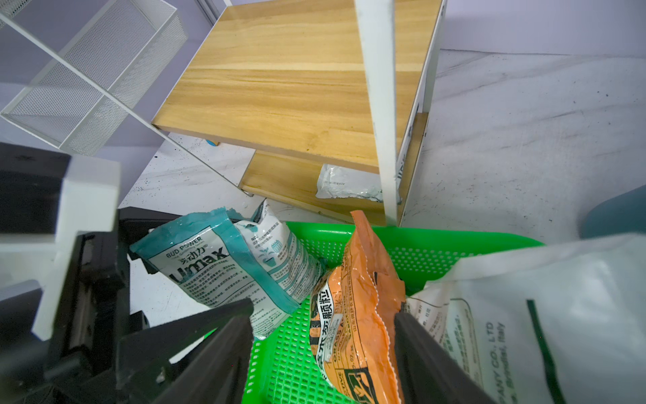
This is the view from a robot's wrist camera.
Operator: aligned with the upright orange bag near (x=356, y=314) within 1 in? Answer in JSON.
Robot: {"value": false}
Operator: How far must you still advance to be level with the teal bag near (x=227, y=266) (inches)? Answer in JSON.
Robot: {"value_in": 4.1}
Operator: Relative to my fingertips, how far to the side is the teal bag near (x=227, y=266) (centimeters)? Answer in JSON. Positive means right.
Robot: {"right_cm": -9.0}
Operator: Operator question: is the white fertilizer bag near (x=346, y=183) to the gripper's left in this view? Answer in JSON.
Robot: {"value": false}
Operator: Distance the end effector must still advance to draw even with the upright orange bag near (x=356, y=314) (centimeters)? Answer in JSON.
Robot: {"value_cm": 6.0}
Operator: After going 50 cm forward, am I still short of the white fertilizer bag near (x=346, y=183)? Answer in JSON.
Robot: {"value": false}
